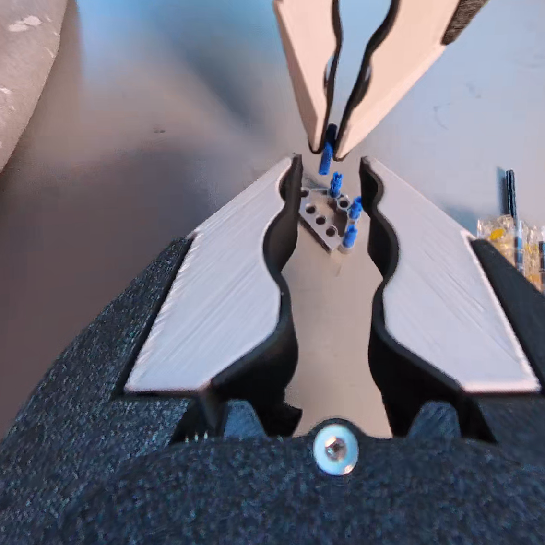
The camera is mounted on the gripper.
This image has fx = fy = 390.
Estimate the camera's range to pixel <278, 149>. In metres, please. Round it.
0.22 m.
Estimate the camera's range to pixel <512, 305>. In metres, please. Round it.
0.07 m.
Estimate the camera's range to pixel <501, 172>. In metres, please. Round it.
0.21 m.
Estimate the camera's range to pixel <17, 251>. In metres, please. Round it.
0.20 m.
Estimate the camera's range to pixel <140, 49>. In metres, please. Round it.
0.24 m.
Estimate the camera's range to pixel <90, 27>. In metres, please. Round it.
0.25 m.
